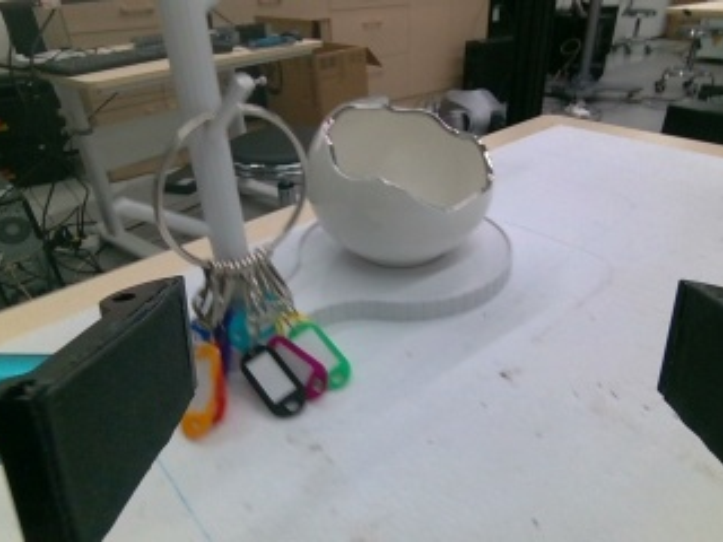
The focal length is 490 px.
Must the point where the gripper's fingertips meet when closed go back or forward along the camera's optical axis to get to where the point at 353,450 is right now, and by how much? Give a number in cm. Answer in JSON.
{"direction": "forward", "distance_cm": 13.2}

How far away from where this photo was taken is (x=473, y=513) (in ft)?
0.697

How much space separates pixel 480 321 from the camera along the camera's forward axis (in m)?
0.326

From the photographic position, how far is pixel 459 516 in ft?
0.697

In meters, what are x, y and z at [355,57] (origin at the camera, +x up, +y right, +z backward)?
(0.984, -0.024, -2.256)

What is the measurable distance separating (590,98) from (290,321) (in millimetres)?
3859

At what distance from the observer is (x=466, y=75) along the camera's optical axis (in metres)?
3.100

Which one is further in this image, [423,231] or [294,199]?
[294,199]

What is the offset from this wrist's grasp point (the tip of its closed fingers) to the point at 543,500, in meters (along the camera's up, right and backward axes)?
(-0.095, 0.068, -0.103)

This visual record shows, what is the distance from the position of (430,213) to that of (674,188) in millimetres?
340

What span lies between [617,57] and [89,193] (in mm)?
4114

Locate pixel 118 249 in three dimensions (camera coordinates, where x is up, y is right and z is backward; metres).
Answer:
(0.077, -0.875, -1.794)

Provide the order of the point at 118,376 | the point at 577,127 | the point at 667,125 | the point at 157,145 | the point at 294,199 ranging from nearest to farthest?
the point at 118,376, the point at 577,127, the point at 294,199, the point at 157,145, the point at 667,125

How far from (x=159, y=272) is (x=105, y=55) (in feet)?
4.139

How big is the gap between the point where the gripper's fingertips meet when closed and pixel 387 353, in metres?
0.197

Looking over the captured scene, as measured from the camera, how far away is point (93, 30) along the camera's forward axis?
209.3 cm

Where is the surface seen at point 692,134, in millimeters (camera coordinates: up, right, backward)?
(567, 1374, -1974)

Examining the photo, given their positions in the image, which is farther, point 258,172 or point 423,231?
point 258,172

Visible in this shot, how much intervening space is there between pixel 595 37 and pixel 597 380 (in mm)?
3910

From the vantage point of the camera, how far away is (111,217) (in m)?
1.749

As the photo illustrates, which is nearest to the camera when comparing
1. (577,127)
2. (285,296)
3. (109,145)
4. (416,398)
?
(416,398)

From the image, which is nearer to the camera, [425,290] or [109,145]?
[425,290]

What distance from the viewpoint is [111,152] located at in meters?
1.699

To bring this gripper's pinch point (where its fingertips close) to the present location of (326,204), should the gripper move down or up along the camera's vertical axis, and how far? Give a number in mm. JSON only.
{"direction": "up", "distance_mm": 52}

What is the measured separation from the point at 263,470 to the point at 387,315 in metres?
0.132

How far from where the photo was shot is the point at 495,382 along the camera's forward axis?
0.912ft

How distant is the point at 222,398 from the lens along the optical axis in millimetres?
271
